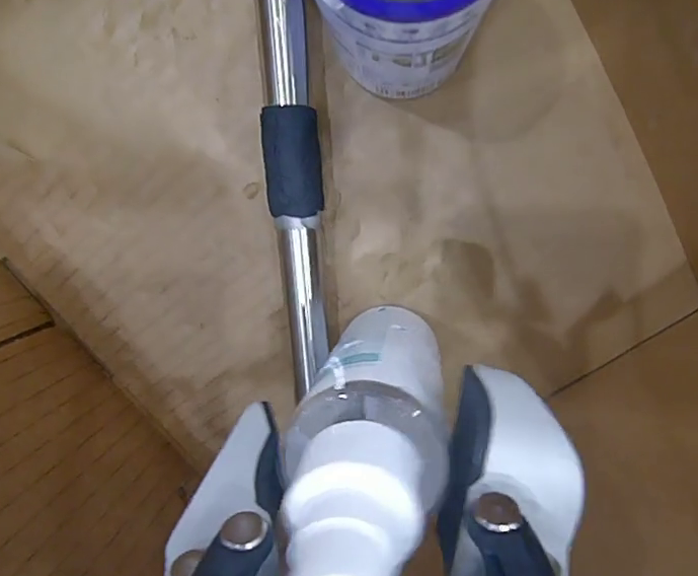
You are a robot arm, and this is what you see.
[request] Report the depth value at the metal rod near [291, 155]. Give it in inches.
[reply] 6.7
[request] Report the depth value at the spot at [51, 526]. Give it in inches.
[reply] 5.9
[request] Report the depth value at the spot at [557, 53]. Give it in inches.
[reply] 6.8
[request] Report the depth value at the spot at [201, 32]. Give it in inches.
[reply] 7.2
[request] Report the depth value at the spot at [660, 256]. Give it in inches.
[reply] 7.2
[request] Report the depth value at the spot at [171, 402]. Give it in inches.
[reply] 8.4
